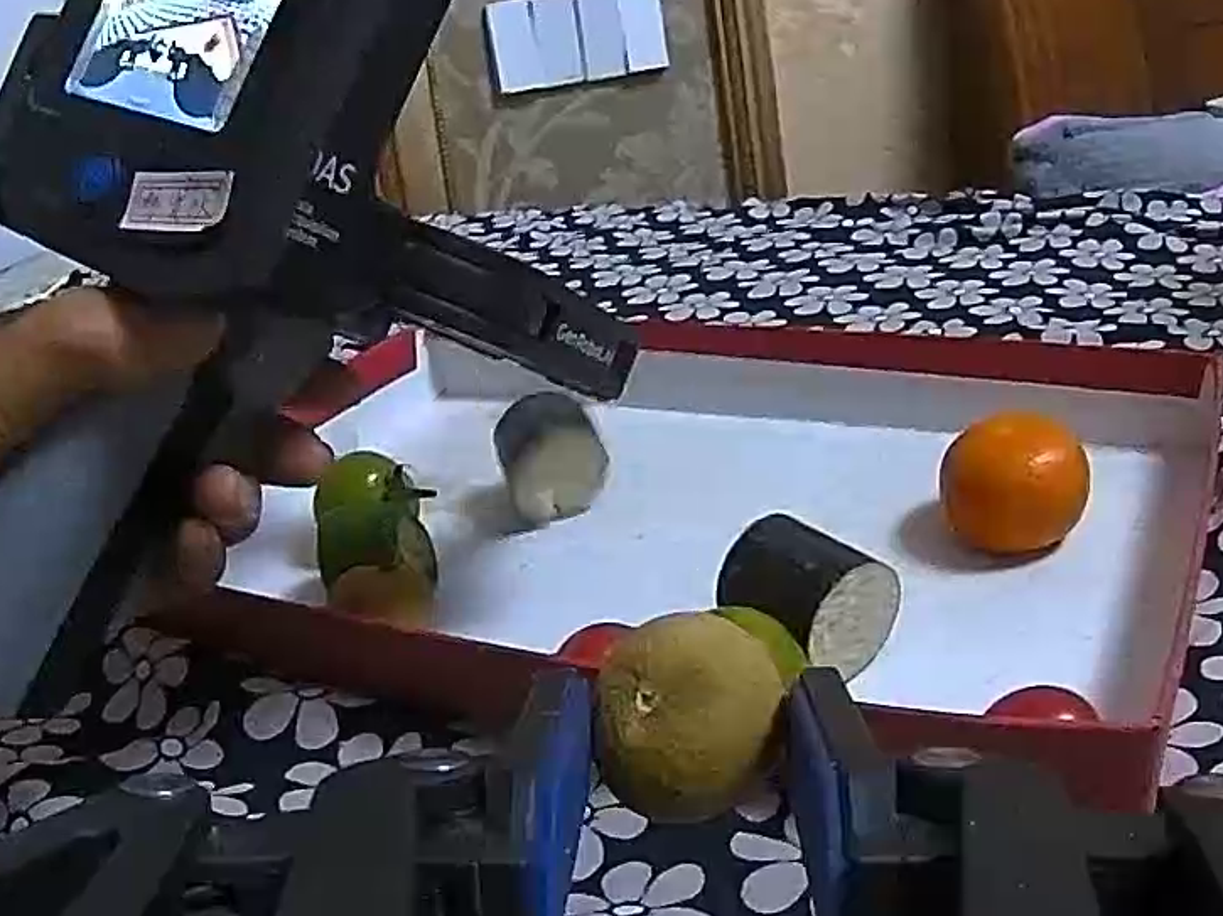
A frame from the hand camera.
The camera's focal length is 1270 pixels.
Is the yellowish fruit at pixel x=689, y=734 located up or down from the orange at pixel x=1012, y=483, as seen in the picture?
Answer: down
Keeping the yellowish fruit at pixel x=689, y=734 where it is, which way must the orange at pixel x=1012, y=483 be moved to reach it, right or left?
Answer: left
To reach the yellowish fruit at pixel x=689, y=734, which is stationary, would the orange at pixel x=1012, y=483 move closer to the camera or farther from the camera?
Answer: closer
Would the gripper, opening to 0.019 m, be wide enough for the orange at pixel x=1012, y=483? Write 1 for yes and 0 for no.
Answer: 0
